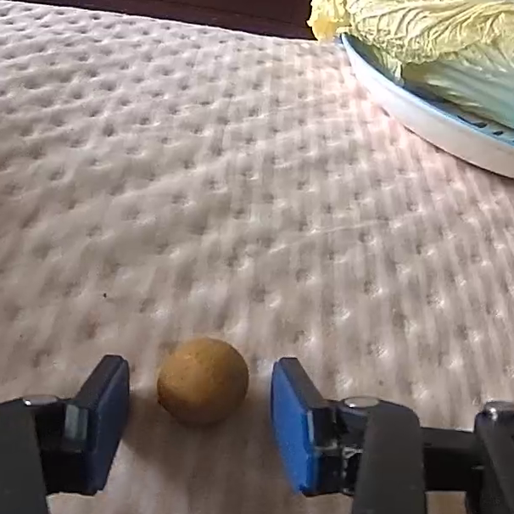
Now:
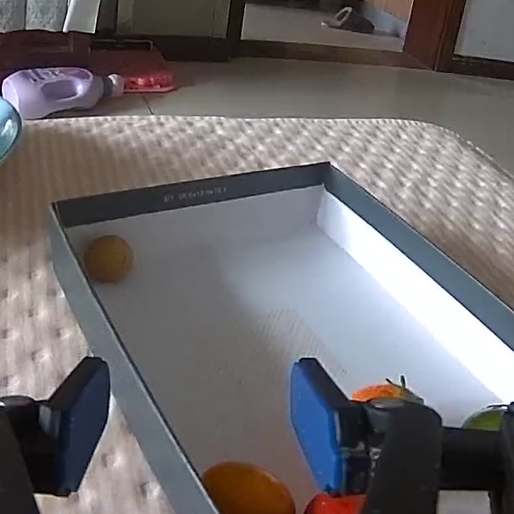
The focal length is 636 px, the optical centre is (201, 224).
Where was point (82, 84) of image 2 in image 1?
hidden
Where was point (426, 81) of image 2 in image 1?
out of view
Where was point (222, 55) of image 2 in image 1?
out of view
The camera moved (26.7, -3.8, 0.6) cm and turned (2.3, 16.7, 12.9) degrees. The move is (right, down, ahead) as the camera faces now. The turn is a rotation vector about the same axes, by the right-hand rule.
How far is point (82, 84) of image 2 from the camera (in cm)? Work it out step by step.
Same point in image 1: hidden, so can't triangulate
Depth by eye ≈ 164.6 cm
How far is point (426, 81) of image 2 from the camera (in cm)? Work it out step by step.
Same point in image 1: out of view, so can't triangulate
Depth by eye ≈ 245.3 cm
